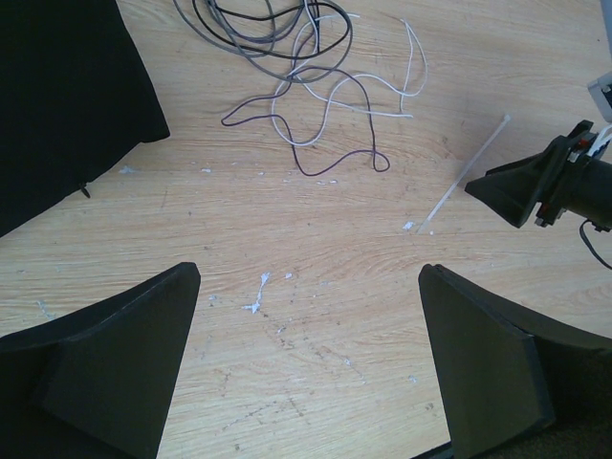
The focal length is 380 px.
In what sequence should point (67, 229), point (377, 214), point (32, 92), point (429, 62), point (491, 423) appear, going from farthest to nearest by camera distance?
point (429, 62) > point (377, 214) > point (67, 229) > point (32, 92) > point (491, 423)

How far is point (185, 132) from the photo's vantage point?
33.9cm

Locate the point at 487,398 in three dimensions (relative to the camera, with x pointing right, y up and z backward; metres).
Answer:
(0.045, -0.041, -0.091)

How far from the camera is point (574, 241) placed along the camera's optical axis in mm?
564

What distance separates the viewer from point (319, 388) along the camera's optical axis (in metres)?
0.362

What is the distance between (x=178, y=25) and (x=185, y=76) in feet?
0.167

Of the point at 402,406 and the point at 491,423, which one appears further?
the point at 402,406

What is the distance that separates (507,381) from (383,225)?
13.44 inches

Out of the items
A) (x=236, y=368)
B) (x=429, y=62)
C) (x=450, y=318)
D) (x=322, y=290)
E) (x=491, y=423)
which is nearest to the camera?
(x=491, y=423)

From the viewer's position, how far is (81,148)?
282 millimetres

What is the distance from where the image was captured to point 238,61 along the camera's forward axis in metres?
0.369

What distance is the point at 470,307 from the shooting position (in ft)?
0.329

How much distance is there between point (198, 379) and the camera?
0.317 meters

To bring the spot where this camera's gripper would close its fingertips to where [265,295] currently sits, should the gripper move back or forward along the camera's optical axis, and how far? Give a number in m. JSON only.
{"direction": "forward", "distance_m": 0.201}

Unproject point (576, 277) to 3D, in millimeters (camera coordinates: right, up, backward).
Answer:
(404, -71, -554)

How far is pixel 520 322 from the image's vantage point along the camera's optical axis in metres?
0.084

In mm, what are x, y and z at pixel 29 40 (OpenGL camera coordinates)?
(-188, 129, -252)

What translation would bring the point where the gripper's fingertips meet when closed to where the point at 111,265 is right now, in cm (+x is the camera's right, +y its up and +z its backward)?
(-15.1, -1.0, -15.0)

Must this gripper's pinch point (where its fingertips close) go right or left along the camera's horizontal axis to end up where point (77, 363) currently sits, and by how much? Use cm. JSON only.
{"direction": "left", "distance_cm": 3.9}

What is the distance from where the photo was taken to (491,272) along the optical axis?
0.481 meters

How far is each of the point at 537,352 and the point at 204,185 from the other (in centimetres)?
30.8

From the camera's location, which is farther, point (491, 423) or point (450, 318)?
point (450, 318)

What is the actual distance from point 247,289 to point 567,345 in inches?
11.74

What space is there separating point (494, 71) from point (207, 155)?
17.37 inches

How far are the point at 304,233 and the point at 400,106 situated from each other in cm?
20.6

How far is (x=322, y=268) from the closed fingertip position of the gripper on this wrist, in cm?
23.2

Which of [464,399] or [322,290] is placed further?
[322,290]
